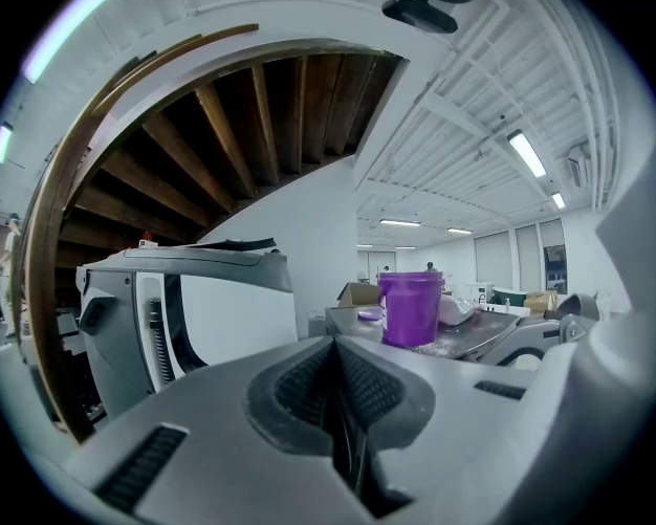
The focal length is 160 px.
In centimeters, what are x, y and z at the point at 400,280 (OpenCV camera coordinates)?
(15.6, 3.9, 31.8)

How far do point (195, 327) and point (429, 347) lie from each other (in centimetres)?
48.2

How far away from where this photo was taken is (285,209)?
1.594 meters

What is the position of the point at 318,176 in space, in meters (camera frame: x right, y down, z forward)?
(-0.116, -0.985, 1.670)

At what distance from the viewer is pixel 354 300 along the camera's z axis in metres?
1.212

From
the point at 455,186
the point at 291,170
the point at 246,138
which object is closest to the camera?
the point at 246,138

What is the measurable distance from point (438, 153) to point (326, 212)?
1785mm

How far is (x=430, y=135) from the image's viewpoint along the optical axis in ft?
4.466

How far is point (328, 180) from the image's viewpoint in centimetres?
171.0

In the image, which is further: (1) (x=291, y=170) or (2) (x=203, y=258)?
(1) (x=291, y=170)

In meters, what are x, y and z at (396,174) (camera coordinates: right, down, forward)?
(1.113, -1.435, 2.244)

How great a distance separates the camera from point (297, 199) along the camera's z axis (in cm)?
162.1

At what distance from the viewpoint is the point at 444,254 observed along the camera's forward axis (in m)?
4.757

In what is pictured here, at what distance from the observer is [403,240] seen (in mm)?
4663

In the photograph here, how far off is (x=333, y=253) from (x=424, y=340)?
59.02 inches

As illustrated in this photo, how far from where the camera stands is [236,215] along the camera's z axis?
1465 millimetres

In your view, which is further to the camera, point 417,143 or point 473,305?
point 417,143

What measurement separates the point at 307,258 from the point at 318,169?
3.333 feet

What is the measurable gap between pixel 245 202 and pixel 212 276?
4.828 feet

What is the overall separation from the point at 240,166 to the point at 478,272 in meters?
6.198

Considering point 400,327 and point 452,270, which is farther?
point 452,270

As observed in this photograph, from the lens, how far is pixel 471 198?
102.82 inches

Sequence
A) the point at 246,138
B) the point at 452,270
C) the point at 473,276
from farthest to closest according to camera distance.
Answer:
the point at 452,270, the point at 473,276, the point at 246,138
